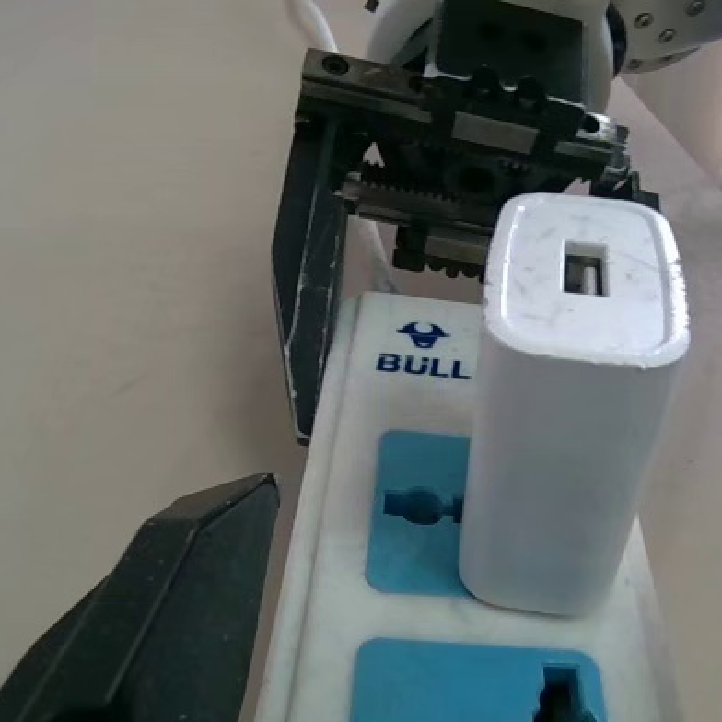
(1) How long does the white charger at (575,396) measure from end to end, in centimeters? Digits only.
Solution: 6.0
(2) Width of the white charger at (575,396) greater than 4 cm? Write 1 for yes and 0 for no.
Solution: 0
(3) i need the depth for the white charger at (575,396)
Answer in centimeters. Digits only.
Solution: 8.2
